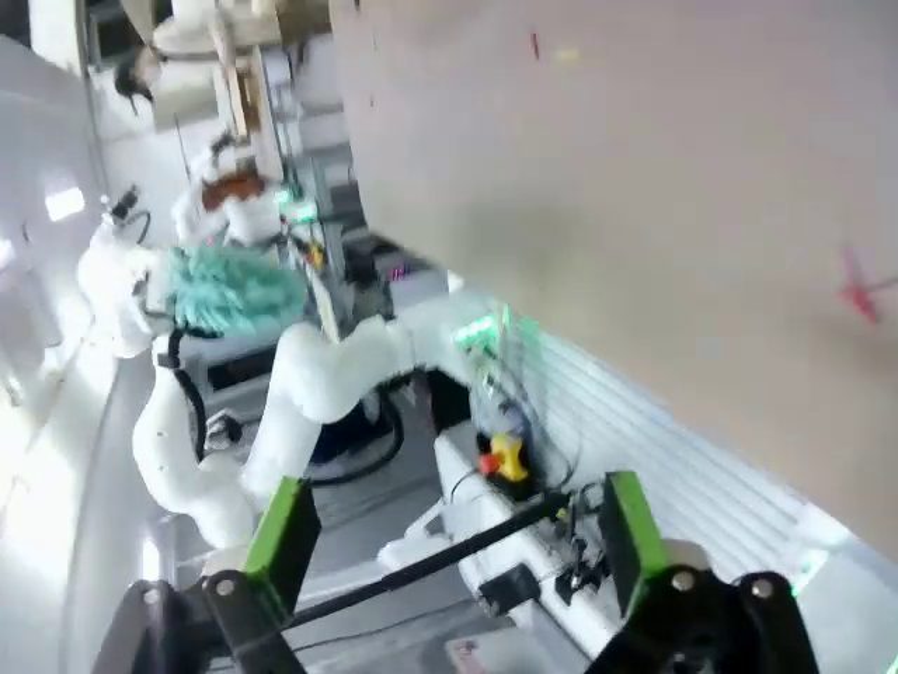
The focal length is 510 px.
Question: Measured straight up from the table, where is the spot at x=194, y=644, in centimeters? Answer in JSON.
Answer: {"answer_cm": 30.9}

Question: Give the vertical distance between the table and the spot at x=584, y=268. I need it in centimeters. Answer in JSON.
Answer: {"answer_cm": 0.0}

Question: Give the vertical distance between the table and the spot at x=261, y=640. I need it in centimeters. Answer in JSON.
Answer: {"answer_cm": 29.3}

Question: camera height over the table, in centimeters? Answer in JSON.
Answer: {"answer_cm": 27.5}

